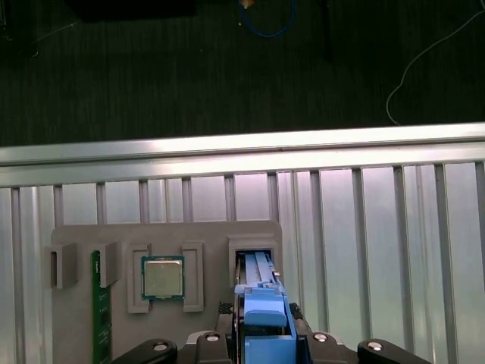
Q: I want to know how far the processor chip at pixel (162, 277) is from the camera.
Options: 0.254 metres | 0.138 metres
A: 0.254 metres
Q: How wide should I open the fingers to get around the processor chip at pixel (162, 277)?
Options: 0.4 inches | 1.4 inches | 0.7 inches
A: 1.4 inches
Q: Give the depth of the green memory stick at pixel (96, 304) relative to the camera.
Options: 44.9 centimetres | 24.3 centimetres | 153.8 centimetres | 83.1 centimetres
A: 24.3 centimetres
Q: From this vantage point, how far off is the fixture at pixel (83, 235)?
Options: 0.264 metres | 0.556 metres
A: 0.264 metres
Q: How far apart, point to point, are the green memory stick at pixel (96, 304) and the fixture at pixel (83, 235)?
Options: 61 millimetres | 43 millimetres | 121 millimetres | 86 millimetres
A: 61 millimetres
